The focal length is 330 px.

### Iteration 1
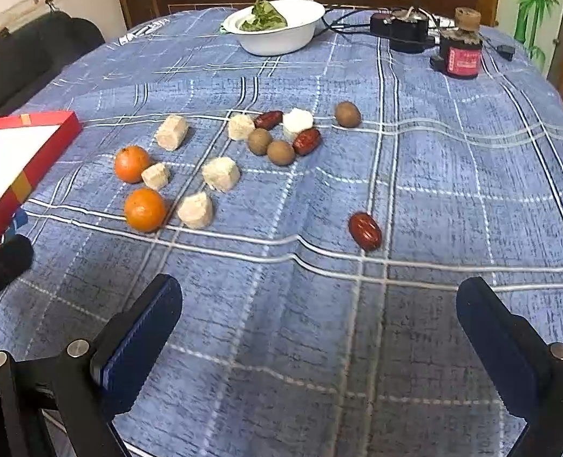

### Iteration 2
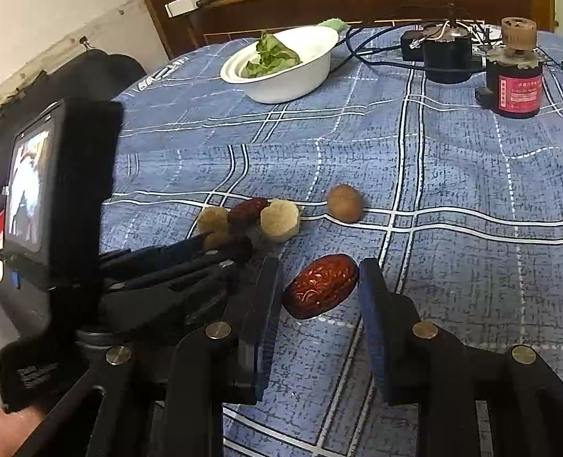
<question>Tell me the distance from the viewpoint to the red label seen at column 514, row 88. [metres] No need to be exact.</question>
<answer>0.22 m</answer>
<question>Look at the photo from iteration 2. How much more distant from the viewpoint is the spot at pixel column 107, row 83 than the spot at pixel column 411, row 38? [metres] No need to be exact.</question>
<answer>0.84 m</answer>
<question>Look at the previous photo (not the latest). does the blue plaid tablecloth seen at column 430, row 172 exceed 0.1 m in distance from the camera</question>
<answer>yes</answer>
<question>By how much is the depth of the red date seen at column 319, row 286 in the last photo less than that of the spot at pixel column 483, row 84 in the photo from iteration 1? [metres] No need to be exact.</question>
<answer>0.20 m</answer>
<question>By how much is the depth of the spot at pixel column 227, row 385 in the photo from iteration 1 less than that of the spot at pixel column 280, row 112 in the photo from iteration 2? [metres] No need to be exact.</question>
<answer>0.19 m</answer>
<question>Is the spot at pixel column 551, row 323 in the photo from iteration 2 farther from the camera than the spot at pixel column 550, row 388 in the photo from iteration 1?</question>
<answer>yes</answer>
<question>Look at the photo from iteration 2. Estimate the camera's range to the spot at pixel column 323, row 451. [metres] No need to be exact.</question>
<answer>0.13 m</answer>
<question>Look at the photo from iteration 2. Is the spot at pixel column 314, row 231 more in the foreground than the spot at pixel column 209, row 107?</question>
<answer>yes</answer>
